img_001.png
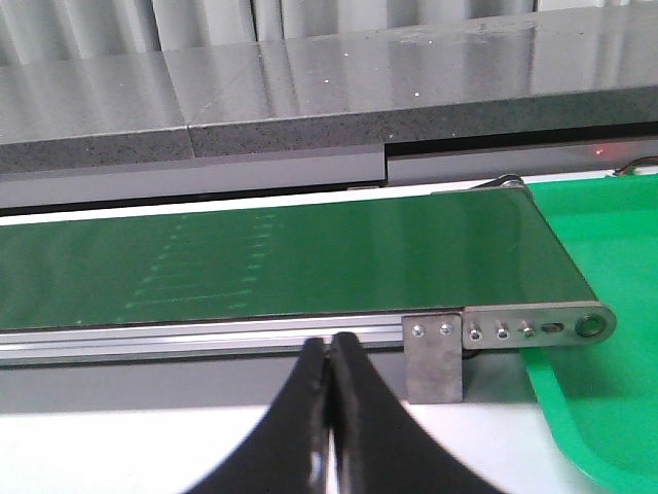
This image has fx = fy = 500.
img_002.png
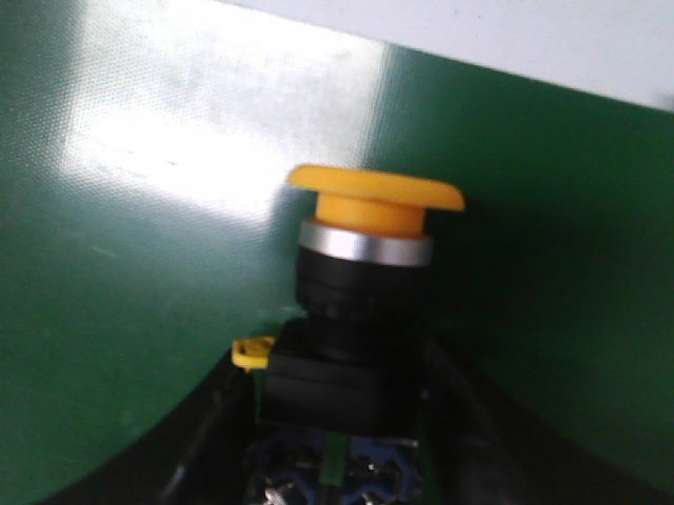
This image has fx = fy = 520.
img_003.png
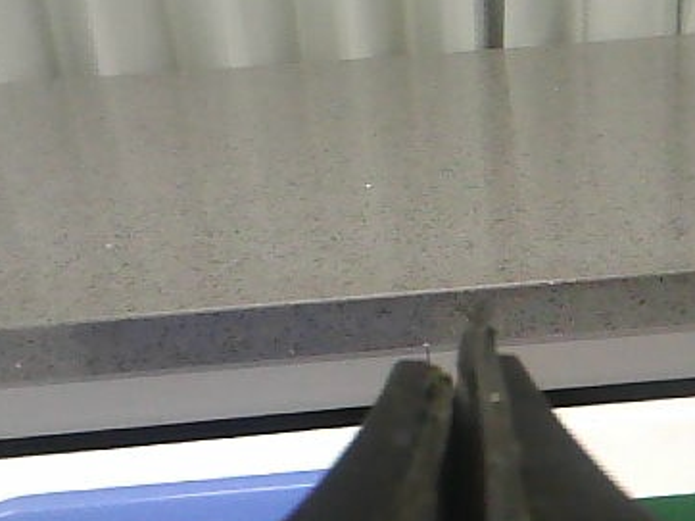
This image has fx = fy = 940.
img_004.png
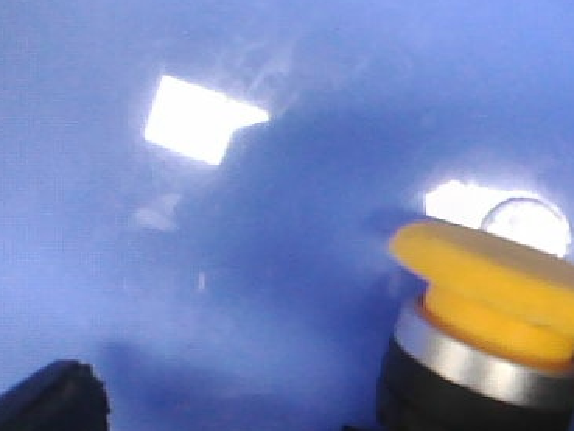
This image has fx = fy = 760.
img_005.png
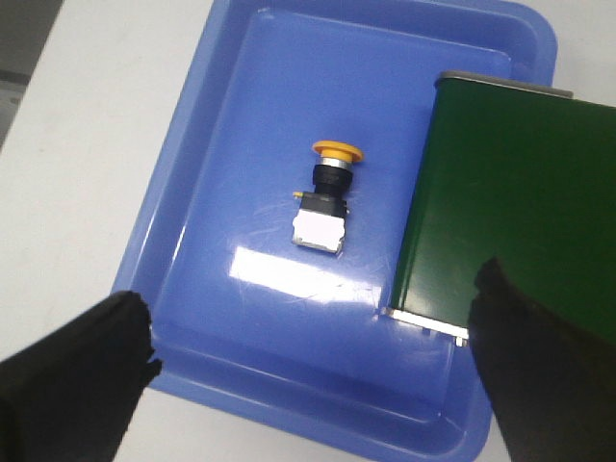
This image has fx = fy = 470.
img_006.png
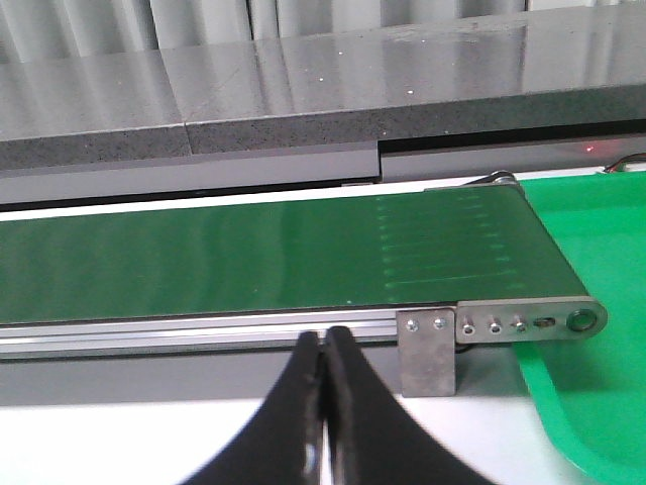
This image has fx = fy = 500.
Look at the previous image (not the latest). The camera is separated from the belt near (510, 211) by 27.8 cm.
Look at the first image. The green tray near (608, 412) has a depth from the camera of 29.7 cm.
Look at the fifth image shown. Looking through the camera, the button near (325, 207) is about 32.5 cm away.
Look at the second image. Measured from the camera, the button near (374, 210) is 10.3 cm away.
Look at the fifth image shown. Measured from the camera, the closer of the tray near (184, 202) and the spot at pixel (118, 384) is the spot at pixel (118, 384).
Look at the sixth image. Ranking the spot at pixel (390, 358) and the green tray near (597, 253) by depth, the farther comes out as the green tray near (597, 253).
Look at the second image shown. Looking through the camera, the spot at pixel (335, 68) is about 13.1 cm away.
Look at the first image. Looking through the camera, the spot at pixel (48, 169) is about 61.2 cm away.
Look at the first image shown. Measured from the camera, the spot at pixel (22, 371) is 39.2 cm away.
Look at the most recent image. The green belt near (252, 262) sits 34.8 cm from the camera.
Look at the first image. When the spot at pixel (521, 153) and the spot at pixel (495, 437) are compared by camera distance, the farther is the spot at pixel (521, 153).
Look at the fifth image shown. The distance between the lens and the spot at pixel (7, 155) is 38.8 cm.
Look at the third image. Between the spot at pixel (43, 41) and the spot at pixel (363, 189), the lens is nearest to the spot at pixel (363, 189).
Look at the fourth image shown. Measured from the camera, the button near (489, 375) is 9.8 cm away.
